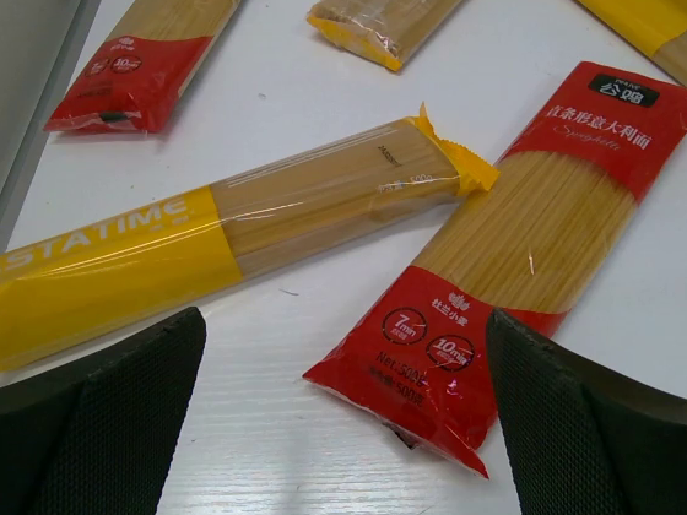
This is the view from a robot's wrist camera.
Looking through the camera, the surface at x=442, y=363 is about 8.4in away.
Of the surface at x=76, y=328 and the surface at x=12, y=98, the shallower in depth is the surface at x=76, y=328.
The real-world distance between the surface at x=76, y=328 and the surface at x=276, y=347 is approximately 4.1in.
The surface at x=428, y=217 has a depth from the camera of 11.7in.
Between the surface at x=330, y=260 and the surface at x=340, y=481, the one lying at greater depth is the surface at x=330, y=260.
The surface at x=276, y=347 is at a depth of 10.2in.
